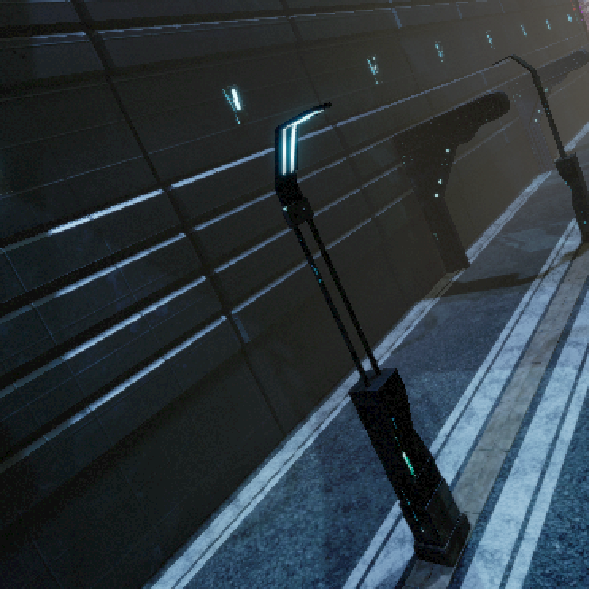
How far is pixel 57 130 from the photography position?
8936 millimetres

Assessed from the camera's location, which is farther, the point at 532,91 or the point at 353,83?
the point at 532,91

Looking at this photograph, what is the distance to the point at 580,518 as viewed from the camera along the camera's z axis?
6200mm

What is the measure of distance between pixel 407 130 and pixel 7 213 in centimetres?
1146

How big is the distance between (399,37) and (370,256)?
901cm

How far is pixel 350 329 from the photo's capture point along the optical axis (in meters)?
13.4

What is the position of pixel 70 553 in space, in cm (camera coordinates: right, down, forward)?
(-336, 388, 832)

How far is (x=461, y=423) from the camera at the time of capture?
902cm

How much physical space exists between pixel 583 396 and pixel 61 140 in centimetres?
982

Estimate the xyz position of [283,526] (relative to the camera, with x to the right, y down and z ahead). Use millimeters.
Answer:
(-140, 3760, 8749)

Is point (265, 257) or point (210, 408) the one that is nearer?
point (210, 408)

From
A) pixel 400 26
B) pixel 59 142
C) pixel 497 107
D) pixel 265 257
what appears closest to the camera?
pixel 59 142

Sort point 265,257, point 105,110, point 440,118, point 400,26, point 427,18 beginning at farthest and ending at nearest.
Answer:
1. point 427,18
2. point 400,26
3. point 440,118
4. point 265,257
5. point 105,110

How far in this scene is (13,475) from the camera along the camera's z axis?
7737 mm

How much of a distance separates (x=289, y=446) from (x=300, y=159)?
687cm

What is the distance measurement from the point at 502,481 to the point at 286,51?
11.5 meters

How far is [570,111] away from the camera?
3151cm

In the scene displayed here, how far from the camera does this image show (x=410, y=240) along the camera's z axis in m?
16.0

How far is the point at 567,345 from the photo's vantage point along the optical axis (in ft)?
31.9

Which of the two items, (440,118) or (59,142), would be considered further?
(440,118)

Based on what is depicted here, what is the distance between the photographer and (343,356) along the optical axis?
43.0ft

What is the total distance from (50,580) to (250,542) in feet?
9.66

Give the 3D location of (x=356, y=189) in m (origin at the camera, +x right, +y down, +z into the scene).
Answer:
(1.82, -3.04, 14.25)
